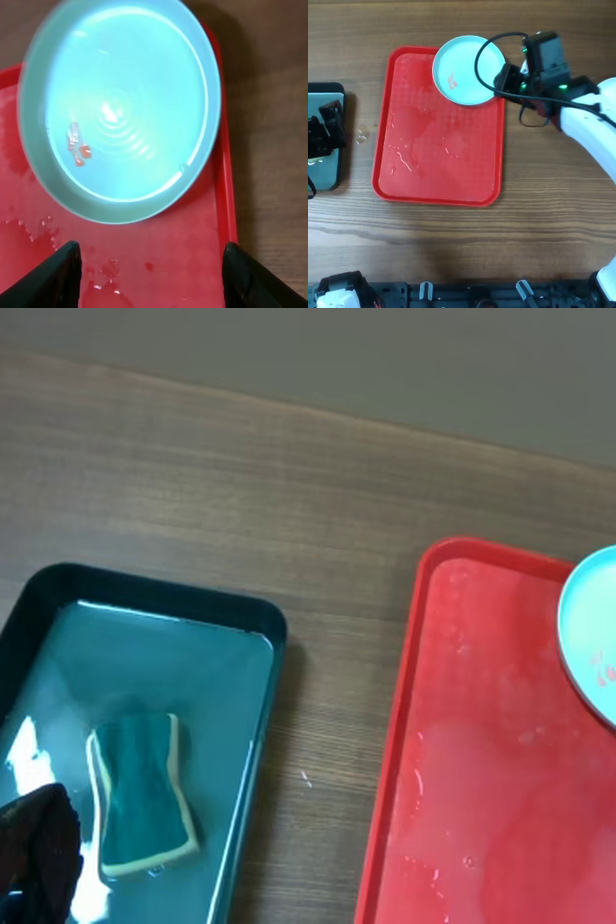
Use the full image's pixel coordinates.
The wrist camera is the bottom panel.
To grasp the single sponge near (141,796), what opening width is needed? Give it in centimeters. ~5.1 cm
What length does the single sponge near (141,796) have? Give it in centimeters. ~9.4 cm
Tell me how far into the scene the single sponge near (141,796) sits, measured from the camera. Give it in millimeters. ~336 mm
